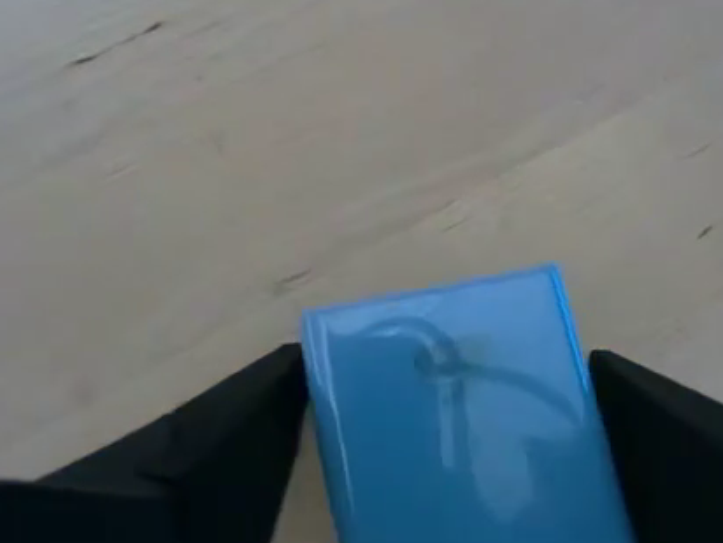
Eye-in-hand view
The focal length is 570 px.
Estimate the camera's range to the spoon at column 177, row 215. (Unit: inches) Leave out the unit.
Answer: Not visible
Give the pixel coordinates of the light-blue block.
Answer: column 448, row 434
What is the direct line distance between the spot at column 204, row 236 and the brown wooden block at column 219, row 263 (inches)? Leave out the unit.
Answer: Brown wooden block not visible
